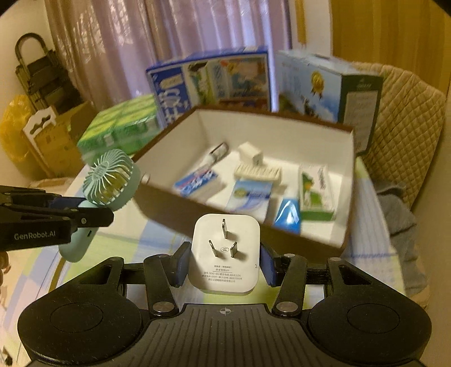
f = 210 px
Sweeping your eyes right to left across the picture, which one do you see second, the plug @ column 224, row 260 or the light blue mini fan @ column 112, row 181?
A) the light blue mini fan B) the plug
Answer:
A)
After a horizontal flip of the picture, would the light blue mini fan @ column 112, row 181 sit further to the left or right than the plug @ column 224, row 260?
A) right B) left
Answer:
A)
